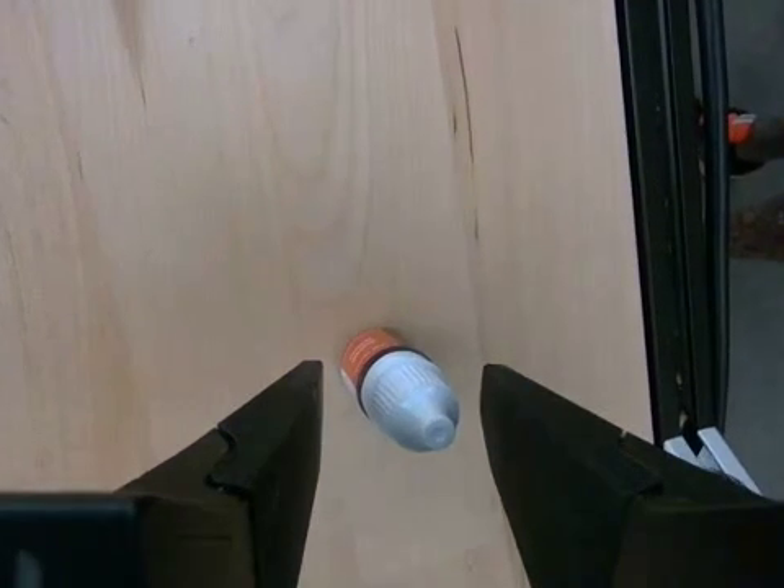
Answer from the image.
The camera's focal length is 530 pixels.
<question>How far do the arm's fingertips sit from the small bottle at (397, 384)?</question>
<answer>0.7 centimeters.</answer>
